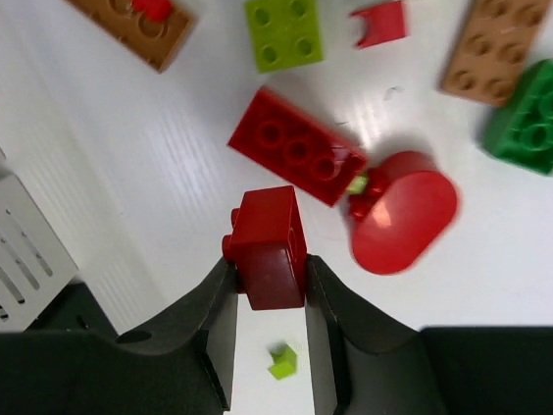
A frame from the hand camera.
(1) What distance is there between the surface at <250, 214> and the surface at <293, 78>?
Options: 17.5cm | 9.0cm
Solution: 9.0cm
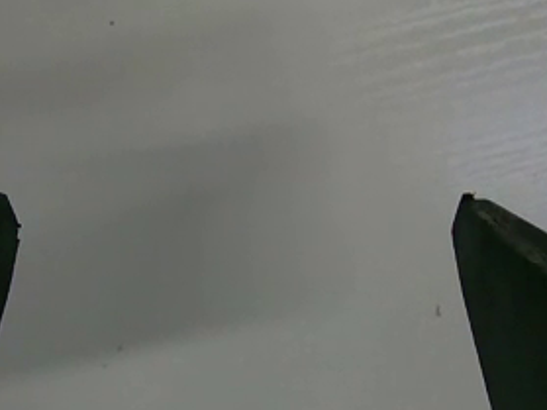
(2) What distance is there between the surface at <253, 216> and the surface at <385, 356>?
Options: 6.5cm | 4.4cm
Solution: 6.5cm
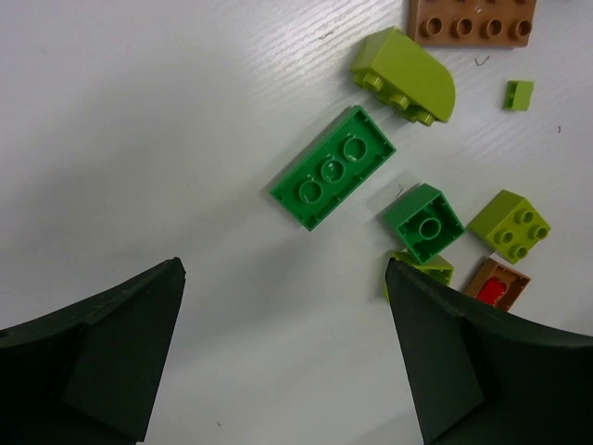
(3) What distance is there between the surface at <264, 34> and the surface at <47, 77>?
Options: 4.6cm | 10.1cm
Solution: 10.1cm
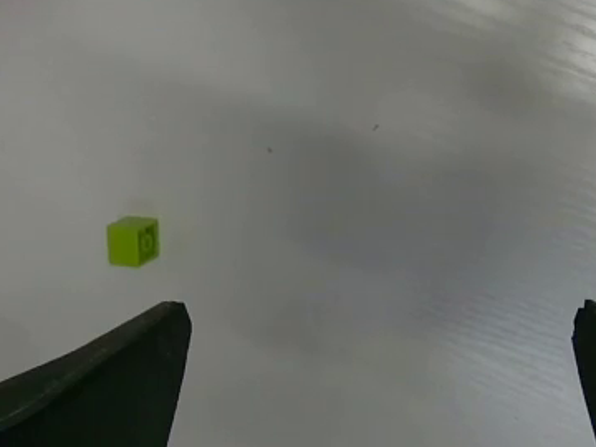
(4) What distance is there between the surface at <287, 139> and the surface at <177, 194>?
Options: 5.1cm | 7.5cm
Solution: 5.1cm
